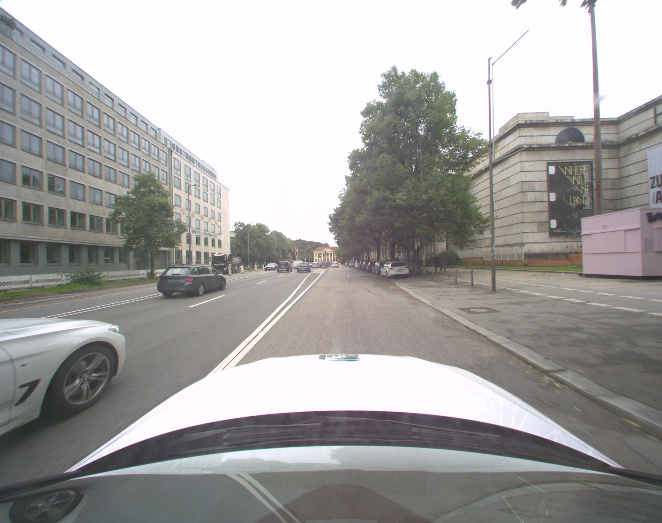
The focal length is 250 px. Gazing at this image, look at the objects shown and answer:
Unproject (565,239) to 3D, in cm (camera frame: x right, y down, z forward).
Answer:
(2459, -218, 2647)

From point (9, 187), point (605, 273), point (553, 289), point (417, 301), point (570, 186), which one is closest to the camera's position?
point (417, 301)

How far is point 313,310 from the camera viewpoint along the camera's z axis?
7.72m

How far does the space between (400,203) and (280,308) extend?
1145 cm

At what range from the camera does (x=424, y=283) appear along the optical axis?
14.4 meters

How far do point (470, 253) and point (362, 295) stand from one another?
28.0m

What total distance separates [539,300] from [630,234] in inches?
322

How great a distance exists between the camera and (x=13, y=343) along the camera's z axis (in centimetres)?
218

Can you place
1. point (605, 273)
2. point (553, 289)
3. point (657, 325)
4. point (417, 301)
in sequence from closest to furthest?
point (657, 325) < point (417, 301) < point (553, 289) < point (605, 273)

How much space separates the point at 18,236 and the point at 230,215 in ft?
145

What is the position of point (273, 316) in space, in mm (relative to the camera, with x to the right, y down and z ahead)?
(-1719, 1551, 6849)

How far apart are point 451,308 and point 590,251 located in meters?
11.4

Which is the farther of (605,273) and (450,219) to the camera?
(450,219)

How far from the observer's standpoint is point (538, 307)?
6.61 metres

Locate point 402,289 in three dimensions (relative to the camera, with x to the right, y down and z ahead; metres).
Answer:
(3.45, 1.52, 12.82)

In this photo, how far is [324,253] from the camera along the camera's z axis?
69292 millimetres

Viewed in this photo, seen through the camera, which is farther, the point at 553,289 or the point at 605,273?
the point at 605,273

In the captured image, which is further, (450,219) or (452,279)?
(450,219)

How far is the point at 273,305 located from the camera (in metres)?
8.62

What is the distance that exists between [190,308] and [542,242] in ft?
107

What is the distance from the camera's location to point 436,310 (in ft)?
23.7

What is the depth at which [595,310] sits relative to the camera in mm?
6018

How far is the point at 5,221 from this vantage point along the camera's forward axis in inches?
767
